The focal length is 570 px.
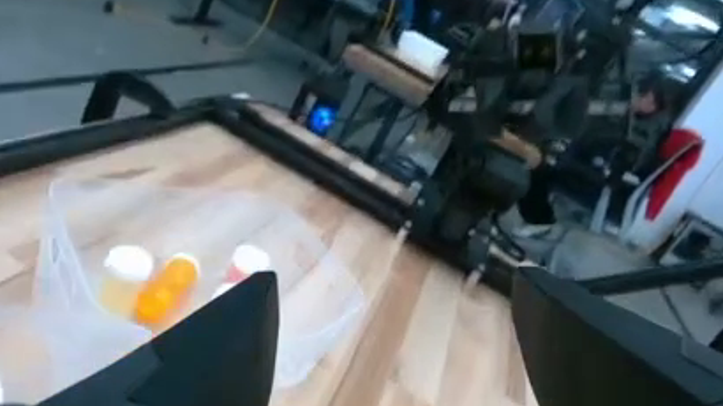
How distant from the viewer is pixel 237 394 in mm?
79

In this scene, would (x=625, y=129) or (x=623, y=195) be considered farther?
(x=623, y=195)

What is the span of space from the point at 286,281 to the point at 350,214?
22.4 cm

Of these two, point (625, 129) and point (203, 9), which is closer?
point (625, 129)

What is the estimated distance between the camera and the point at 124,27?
3.788m

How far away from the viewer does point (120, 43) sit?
3.482 metres

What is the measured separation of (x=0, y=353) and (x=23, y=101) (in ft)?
7.793

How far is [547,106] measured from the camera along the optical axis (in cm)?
56.1

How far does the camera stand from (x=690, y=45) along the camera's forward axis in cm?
481.0

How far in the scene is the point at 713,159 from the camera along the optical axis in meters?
4.826

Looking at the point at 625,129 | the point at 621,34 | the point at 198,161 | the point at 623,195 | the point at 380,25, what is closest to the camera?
the point at 625,129

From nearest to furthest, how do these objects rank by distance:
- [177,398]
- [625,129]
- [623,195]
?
[177,398], [625,129], [623,195]

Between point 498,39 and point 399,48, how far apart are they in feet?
6.459

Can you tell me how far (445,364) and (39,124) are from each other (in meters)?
2.210

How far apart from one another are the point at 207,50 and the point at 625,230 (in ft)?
10.248

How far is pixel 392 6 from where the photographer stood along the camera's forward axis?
12.162 ft

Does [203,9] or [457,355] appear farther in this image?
[203,9]

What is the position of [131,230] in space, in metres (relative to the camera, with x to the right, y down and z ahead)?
(-0.199, 0.024, 0.485)

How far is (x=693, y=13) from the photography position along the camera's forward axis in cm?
476.6

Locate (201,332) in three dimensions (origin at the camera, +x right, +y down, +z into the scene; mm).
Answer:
(-22, 18, 77)

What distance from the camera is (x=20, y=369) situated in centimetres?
32.1

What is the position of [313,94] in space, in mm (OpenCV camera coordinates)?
(-242, -534, 2803)

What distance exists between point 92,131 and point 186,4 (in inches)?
182.88
